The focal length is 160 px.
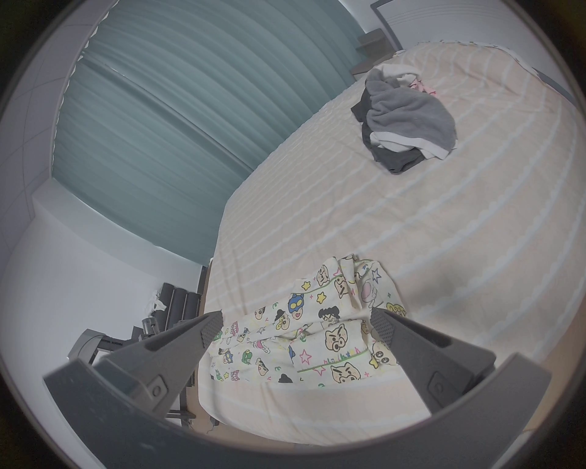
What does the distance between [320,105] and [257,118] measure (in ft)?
1.818

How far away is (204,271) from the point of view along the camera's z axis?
2.236 meters

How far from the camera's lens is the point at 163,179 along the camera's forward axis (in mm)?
1290

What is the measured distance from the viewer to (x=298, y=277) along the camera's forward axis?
391mm

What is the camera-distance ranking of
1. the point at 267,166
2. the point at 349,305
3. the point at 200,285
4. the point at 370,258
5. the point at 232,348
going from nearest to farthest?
the point at 349,305, the point at 370,258, the point at 232,348, the point at 267,166, the point at 200,285

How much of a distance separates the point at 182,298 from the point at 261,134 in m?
2.131

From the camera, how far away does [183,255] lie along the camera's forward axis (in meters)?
2.029

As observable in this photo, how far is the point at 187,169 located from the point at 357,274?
1.696 m

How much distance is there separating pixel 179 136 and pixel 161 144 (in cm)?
20.2

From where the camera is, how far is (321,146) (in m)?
0.640

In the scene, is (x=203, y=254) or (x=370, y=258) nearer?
(x=370, y=258)

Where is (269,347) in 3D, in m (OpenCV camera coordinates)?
(-0.055, 0.260, 0.316)

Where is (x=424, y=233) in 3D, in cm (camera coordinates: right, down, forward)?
(23.3, -0.2, 23.1)

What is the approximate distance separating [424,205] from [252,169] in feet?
4.805

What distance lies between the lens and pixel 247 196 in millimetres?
1009

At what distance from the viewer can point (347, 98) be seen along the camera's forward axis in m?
0.714

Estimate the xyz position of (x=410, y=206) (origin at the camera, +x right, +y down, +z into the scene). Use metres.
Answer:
(0.235, -0.057, 0.269)

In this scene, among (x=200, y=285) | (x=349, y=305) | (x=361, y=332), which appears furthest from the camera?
(x=200, y=285)

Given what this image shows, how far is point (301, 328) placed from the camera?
310 mm

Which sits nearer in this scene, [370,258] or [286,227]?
[370,258]

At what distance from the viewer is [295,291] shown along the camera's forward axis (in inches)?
13.85

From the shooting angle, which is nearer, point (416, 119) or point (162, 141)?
point (416, 119)

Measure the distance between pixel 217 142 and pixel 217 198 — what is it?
1.961ft
